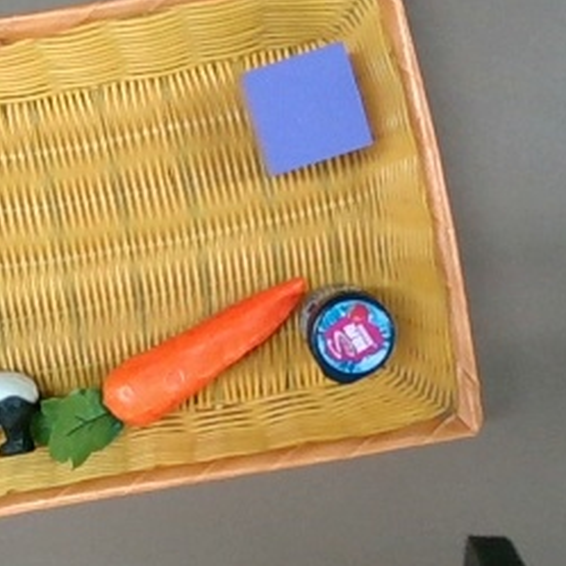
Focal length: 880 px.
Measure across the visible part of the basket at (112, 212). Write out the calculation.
Actual size ≈ 27.7 cm
Edge pixels: (54, 13), (139, 489)
Apparent size = √((139 - 54)² + (489 - 13)²) = 484 px
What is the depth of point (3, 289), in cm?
56.1
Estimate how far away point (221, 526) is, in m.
0.582
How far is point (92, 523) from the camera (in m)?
0.580
